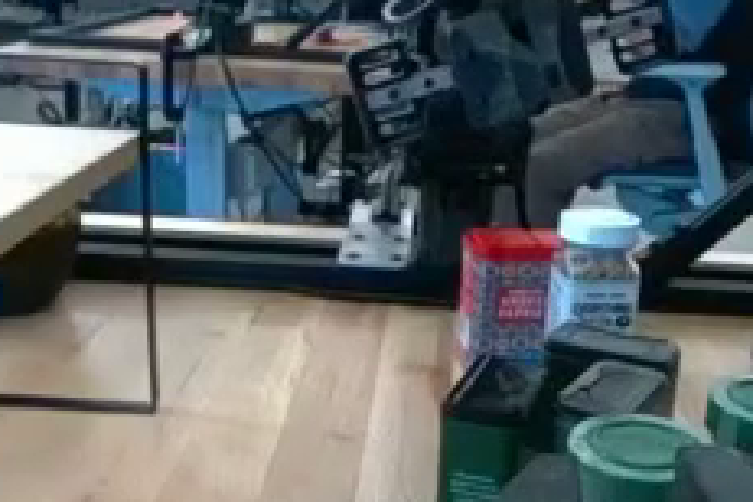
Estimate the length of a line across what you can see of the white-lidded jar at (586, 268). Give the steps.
Physical size: about 4.7 cm
Edge pixels: (552, 268), (637, 268)
Size in pixels = 637 - 552 = 85 px
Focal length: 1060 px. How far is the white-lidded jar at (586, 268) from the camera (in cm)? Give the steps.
Distance = focal length * physical size / size in pixels = 1060 * 4.7 / 85 = 58.6 cm
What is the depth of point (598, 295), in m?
0.581
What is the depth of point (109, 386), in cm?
58.2
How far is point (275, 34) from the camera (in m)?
2.420
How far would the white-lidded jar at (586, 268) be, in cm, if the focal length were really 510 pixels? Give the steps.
Distance = focal length * physical size / size in pixels = 510 * 4.7 / 85 = 28.2 cm
